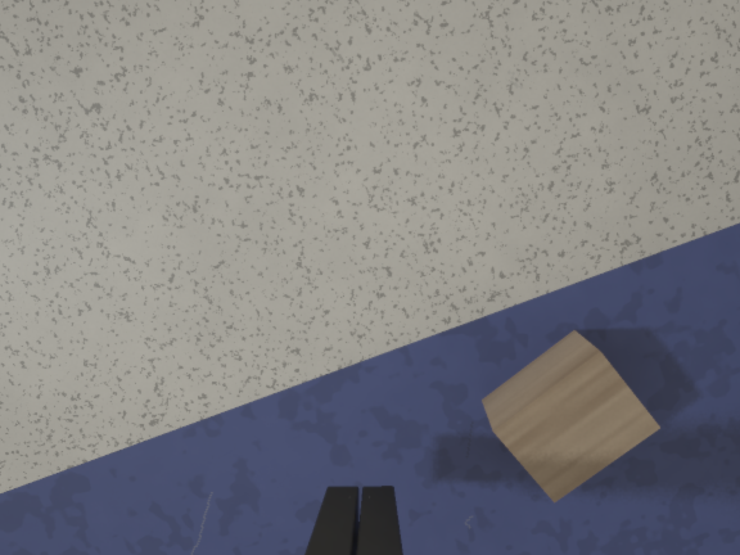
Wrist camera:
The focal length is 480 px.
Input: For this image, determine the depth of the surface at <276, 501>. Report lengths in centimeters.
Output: 14.2
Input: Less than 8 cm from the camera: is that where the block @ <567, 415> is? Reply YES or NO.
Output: NO
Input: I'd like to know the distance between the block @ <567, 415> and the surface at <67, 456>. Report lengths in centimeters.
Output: 13.9
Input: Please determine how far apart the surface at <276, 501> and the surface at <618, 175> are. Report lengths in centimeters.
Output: 13.0
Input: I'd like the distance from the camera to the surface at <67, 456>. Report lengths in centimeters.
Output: 14.5
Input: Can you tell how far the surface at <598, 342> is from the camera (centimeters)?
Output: 12.7
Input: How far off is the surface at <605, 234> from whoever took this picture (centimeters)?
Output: 12.2
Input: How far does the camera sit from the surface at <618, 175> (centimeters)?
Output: 11.9
